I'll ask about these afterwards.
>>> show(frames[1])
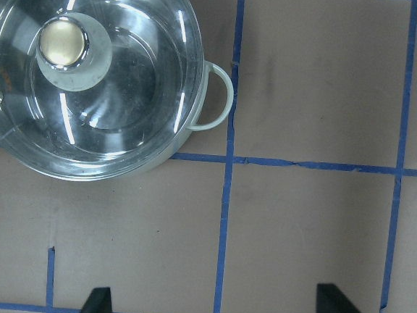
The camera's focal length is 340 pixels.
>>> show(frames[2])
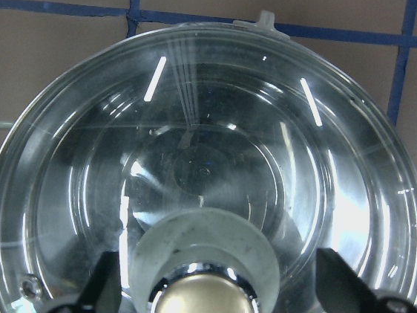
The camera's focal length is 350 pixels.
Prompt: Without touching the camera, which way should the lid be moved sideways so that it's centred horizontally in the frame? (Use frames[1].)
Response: right

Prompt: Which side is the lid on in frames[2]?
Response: left

